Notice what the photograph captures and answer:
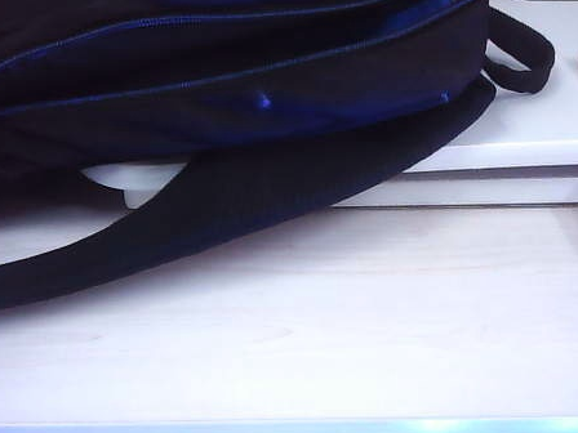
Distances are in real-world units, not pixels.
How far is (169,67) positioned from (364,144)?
109 mm

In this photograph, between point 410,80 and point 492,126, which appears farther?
point 492,126

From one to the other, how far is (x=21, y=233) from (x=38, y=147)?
0.073 metres

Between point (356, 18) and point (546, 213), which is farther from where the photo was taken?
point (546, 213)

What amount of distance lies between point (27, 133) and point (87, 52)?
0.175 ft

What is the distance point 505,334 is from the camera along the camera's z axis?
30.3 centimetres

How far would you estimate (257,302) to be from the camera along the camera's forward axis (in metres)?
0.324

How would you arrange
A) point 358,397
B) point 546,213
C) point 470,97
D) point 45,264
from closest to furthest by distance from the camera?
point 358,397, point 45,264, point 470,97, point 546,213

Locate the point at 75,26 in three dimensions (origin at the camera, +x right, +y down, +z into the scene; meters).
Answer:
(-0.104, -0.093, 0.294)

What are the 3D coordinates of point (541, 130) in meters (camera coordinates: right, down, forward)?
(0.157, -0.053, 0.363)

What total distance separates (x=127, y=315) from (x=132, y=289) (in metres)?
0.020

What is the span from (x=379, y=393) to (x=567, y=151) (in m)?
0.195

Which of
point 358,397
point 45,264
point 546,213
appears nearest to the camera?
point 358,397

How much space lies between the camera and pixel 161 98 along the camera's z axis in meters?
0.291

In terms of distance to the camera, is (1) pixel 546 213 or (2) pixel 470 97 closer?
(2) pixel 470 97

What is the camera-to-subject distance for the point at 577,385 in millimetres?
276

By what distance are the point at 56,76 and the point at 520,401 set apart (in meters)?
0.275

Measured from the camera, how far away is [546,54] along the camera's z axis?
408 mm

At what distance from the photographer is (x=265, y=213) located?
294 millimetres

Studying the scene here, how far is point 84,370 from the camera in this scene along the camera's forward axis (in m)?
0.287

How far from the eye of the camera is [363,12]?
12.33 inches

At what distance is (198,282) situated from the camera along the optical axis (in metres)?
0.336

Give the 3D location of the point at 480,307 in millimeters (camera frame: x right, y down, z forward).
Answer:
(106, 50, 319)
